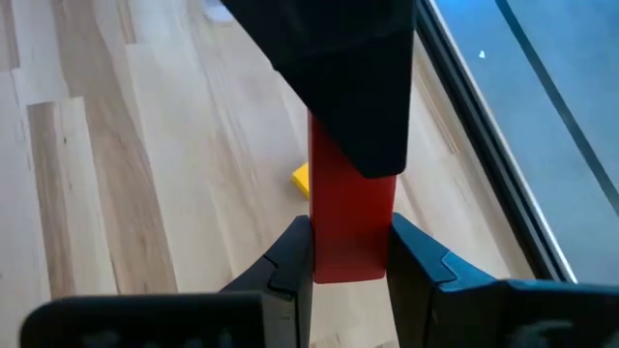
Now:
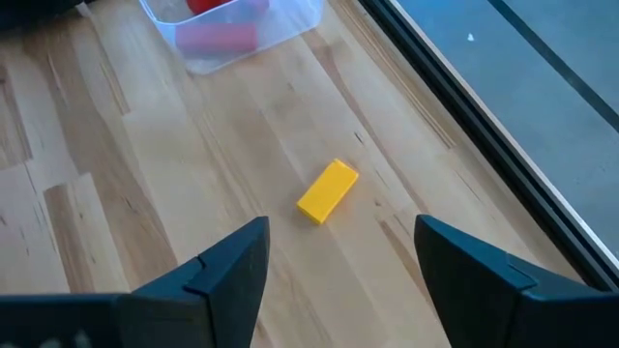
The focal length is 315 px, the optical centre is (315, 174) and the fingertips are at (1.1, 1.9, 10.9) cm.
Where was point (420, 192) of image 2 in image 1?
[414, 188]
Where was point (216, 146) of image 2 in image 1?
[221, 97]
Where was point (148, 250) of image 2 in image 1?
[130, 187]
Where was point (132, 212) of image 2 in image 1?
[119, 146]
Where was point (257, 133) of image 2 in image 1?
[267, 95]
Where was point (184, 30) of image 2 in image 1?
out of view
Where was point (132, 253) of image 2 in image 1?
[113, 188]
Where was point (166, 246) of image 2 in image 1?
[150, 186]
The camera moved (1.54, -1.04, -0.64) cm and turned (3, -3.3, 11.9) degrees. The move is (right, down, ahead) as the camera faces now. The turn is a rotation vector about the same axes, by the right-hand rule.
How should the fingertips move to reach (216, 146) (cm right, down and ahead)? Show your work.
In image 1: (221, 97)
Lens distortion: small
With the camera's turn undone = (221, 97) rotated by (-3, 3.3, -11.9) degrees = (229, 134)
Parallax in x = 229 - 216 = 13 px
Pixels from centre = 229 - 315 = -86 px
Depth = (focal length * move right - pixels from centre * move ahead) / parallax = (315 * 1.54 - (-86) * (-0.64)) / 13 = (485.1 - 55.04) / 13 = 430.06 / 13 = 33.1 cm
Right of the camera = (x - centre x) * depth / focal length = (216 - 315) * 33.1 / 315 = -10.4 cm
Down from the camera = (y - centre y) * depth / focal length = (146 - 174) * 33.1 / 315 = -2.9 cm
From the fingertips = (right, down, depth) - fingertips = (-10.4, -2.9, 33.1) - (1.1, 1.9, 10.9) = (-11.5, -4.8, 22.2) cm
Between the fingers? no
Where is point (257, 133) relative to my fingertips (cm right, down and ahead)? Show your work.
In image 1: (267, 95)
Lens distortion: small, but the point shifts too little to triangulate reliably
Depth by eye ~ 33.2 cm
Right of the camera = (x - centre x) * depth / focal length = (257 - 315) * 33.2 / 315 = -6.1 cm
Down from the camera = (y - centre y) * depth / focal length = (133 - 174) * 33.2 / 315 = -4.3 cm
From the fingertips = (right, down, depth) - fingertips = (-6.1, -4.3, 33.2) - (1.1, 1.9, 10.9) = (-7.2, -6.2, 22.3) cm
Between the fingers? no
